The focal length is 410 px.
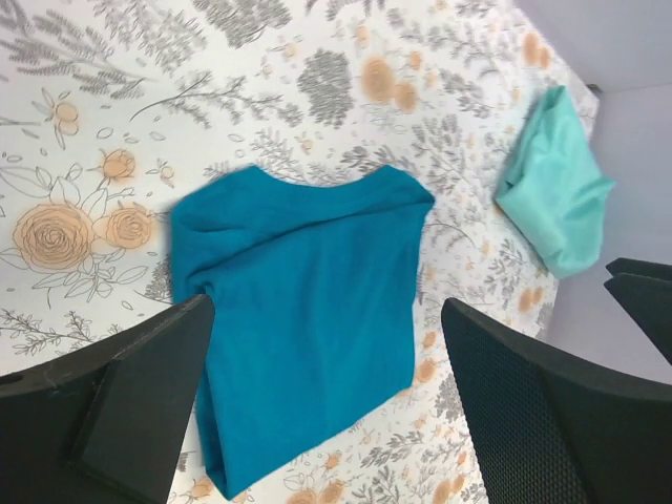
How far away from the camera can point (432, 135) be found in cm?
43.4

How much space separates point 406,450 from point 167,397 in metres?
0.450

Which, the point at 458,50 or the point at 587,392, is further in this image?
the point at 458,50

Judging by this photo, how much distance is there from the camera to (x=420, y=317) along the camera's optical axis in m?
0.468

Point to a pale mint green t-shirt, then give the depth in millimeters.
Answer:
(555, 200), 562 millimeters

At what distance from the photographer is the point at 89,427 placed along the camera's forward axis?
0.247 ft

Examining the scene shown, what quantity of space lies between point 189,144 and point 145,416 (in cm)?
21.9

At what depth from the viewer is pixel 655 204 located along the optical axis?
2.069ft

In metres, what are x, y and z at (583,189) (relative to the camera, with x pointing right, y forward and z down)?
(0.385, 0.614, -0.100)

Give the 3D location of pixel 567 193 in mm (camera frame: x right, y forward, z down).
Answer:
(342, 583, -89)

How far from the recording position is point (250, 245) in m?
0.303

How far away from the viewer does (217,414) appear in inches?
11.16

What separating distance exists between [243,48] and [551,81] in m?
0.489

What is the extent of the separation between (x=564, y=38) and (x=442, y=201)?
0.330 meters

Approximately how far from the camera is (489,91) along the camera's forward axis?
0.489 meters

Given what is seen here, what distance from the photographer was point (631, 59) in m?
0.591

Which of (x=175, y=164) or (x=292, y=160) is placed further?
(x=292, y=160)

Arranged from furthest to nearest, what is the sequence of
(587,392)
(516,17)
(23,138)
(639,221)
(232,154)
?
(639,221), (516,17), (232,154), (23,138), (587,392)
